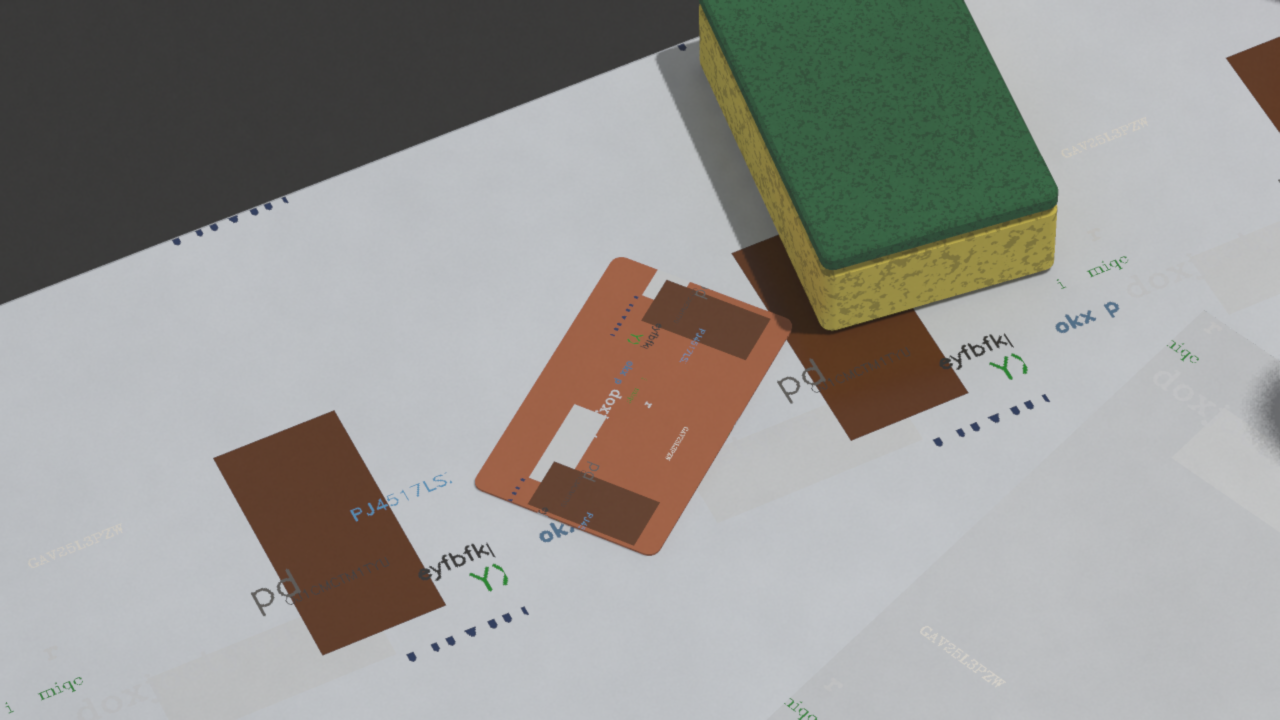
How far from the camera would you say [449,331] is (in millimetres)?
1614

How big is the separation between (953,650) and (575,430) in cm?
12.1

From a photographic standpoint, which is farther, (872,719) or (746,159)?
(746,159)

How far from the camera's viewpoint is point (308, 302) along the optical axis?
5.317 feet

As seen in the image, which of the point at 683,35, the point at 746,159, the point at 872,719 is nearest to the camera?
the point at 872,719

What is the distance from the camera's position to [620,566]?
1.57 m

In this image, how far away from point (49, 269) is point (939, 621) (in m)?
0.95

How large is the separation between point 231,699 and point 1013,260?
24.4cm

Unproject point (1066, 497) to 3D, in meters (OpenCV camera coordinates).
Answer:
(0.112, 0.036, 1.577)

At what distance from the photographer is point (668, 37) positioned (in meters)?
2.51

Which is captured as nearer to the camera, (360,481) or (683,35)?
(360,481)

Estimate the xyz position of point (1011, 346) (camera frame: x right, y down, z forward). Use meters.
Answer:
(0.099, -0.004, 1.608)

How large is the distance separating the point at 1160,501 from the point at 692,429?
0.12 meters

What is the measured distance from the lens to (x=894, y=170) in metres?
1.60

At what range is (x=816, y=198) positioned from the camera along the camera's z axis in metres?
1.60

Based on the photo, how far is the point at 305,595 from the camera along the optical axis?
1562 millimetres

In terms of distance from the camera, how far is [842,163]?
5.263 feet

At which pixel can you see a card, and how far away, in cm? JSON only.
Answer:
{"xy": [634, 406], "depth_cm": 159.7}
